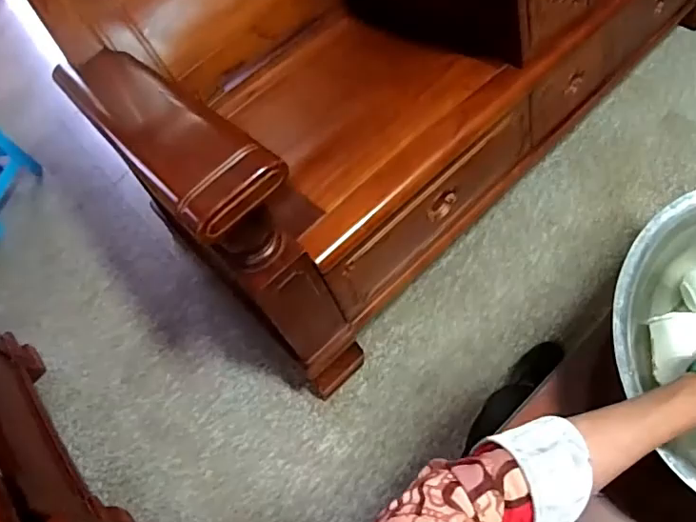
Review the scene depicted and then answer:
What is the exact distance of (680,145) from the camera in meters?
1.282

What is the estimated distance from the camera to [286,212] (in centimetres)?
103.6

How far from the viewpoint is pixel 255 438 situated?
46.71 inches

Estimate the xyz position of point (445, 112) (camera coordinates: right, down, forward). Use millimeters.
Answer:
(187, -284, 1093)

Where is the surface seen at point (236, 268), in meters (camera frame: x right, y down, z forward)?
(-0.187, 0.013, 0.976)

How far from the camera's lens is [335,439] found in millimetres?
1142

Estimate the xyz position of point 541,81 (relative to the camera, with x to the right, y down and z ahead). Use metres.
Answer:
(0.394, -0.369, 1.118)

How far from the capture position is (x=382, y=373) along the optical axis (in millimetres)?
1201

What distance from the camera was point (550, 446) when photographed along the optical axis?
312mm

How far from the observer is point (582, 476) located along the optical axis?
309mm

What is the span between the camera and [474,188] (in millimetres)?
1173

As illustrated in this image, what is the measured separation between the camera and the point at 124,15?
1089 mm
